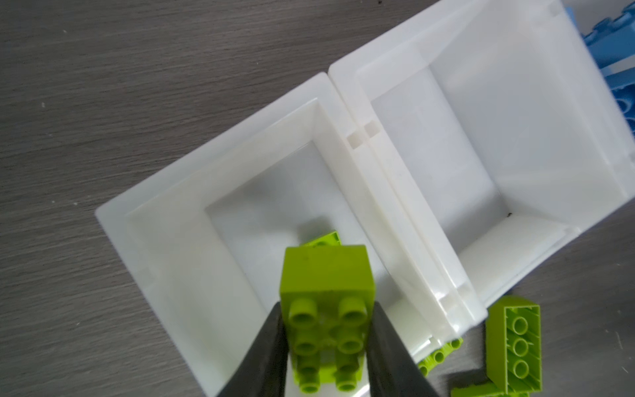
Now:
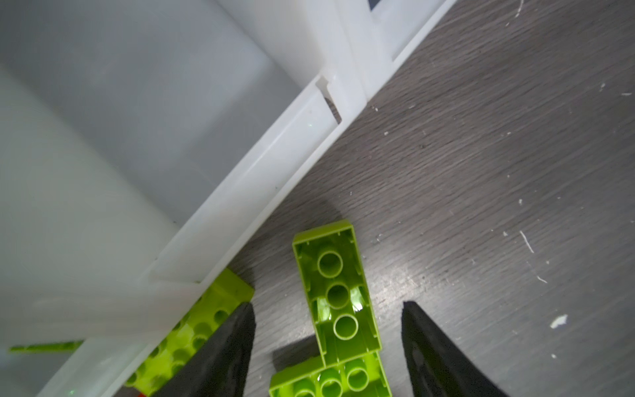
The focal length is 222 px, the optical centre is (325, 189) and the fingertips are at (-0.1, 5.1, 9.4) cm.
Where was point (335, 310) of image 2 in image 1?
[517, 356]
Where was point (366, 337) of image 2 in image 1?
[531, 380]
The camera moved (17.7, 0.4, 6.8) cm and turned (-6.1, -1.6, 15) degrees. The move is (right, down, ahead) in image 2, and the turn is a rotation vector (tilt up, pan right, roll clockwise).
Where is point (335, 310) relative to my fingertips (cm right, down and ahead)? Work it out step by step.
Same point in image 1: (517, 356)
Lens distortion: small
Without the rotation = (517, 356) rotated by (6.1, 1.6, -15) degrees = (549, 273)
Shift in x = 549 - 335 = 214 px
Pixels from centre = 549 - 325 = 224 px
Depth = (focal length · move right - pixels from centre · move ahead) / shift = (222 · 17.7 - 224 · 6.8) / 214 = (3929.4 - 1523.2) / 214 = 2406.2 / 214 = 11.2 cm
Right of the camera ≈ 0.5 cm
Down from the camera ≈ 5.7 cm
From the fingertips = (right, down, depth) - fingertips = (0.5, 5.7, 11.2) - (-0.1, 5.1, 9.4) = (0.6, 0.6, 1.8) cm
Between the fingers? maybe
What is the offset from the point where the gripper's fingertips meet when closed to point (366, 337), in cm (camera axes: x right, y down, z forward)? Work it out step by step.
Same point in image 1: (531, 380)
Lens distortion: small
Without the rotation = (531, 380) rotated by (6.1, 1.6, -15) degrees = (566, 291)
Shift in x = 566 - 366 = 200 px
Pixels from centre = 566 - 325 = 241 px
Depth = (focal length · move right - pixels from centre · move ahead) / shift = (222 · 17.7 - 241 · 6.8) / 200 = (3929.4 - 1638.8) / 200 = 2290.6 / 200 = 11.5 cm
Right of the camera ≈ 2.1 cm
Down from the camera ≈ 7.2 cm
From the fingertips = (right, down, depth) - fingertips = (2.1, 7.2, 11.5) - (-0.1, 5.1, 9.4) = (2.2, 2.1, 2.1) cm
Between the fingers? no
